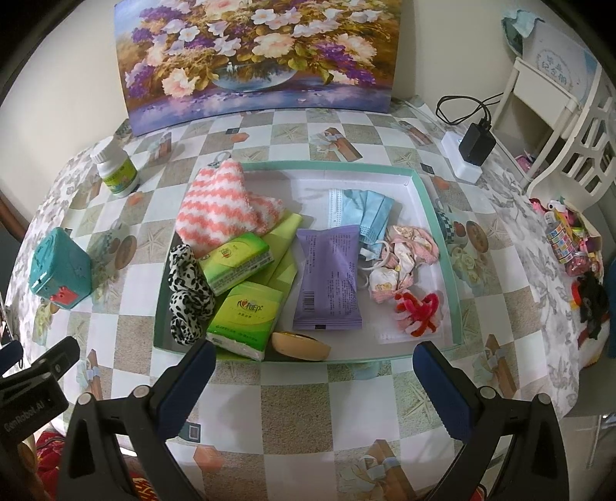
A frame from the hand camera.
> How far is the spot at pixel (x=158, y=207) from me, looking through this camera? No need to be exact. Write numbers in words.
Two hundred eighty-one millimetres.
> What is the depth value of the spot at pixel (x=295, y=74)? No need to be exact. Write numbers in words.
Three hundred forty millimetres.
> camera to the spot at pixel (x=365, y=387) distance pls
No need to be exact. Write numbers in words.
One hundred ninety-six millimetres.
